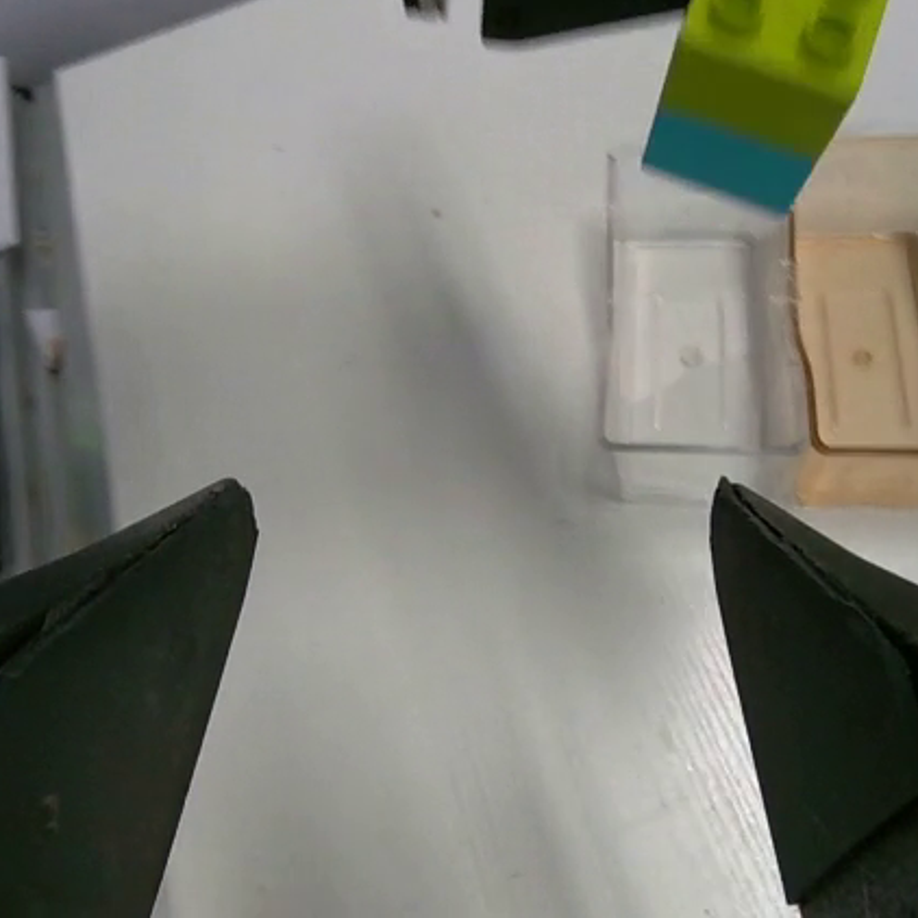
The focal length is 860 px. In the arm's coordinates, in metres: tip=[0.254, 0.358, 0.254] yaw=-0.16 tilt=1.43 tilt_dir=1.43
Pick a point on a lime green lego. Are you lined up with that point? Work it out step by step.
Lime green lego: at (784, 16)
Going straight down, the gripper lands at: (571, 737)
Offset right in the image: about 0.057 m
Offset up in the image: about 0.068 m
Image right, in the arm's axes = (cos(yaw), sin(yaw)) = (cos(-0.16), sin(-0.16)) = (0.987, -0.159)
Image up, in the arm's axes = (-sin(yaw), cos(yaw)) = (0.159, 0.987)
Move = offset right * image right + offset up * image up = 0.057 * (0.987, -0.159) + 0.068 * (0.159, 0.987) = (0.067, 0.058) m
Target = tip + move = (0.254, 0.358) + (0.067, 0.058) = (0.321, 0.416) m
Length of the move = sqrt(0.067^2 + 0.058^2) = 0.089 m
Lined up (within 0.02 m)? 0.089 >= 0.02, so no
